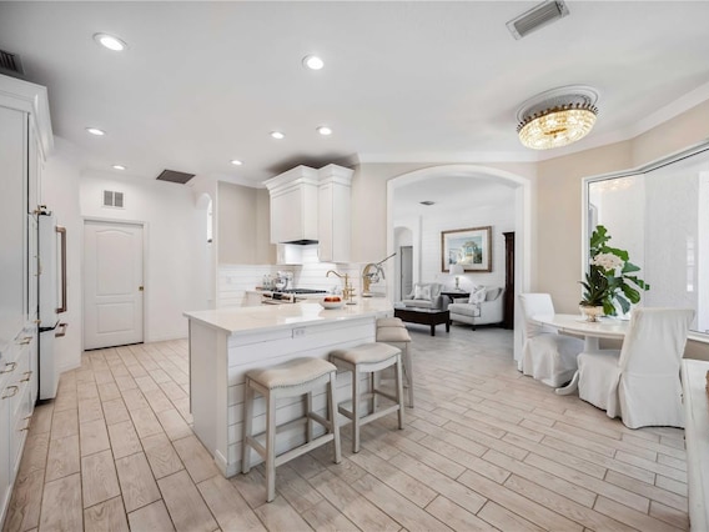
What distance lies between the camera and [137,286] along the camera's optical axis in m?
5.32

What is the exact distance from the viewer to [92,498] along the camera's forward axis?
71.9 inches

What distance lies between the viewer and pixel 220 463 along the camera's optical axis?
2.05 meters

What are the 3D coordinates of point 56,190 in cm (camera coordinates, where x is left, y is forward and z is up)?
(342, 386, 87)

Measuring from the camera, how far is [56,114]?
3.14 meters

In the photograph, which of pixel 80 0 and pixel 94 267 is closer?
pixel 80 0

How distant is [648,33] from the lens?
1.95 metres

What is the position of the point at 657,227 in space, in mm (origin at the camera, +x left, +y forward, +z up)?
(-3252, 3350, 409)

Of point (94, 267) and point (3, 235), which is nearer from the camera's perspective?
point (3, 235)

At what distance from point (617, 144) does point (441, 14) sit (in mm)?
2863

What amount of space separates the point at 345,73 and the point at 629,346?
3.05 m

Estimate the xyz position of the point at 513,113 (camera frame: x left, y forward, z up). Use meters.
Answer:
(-1.51, 2.99, 1.44)

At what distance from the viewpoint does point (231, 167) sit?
4.77 m

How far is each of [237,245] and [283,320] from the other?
3453 mm

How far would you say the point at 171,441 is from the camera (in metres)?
2.39

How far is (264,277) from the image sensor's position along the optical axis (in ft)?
18.2

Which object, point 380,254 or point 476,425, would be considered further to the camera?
point 380,254

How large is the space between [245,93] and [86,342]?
14.9 ft

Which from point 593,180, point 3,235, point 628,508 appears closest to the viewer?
point 628,508

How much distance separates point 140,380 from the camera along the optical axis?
3.67m

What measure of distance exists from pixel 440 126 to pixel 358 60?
1.37 metres

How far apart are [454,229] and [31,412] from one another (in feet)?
25.5

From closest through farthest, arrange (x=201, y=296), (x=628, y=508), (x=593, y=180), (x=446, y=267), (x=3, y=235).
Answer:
1. (x=628, y=508)
2. (x=3, y=235)
3. (x=593, y=180)
4. (x=201, y=296)
5. (x=446, y=267)
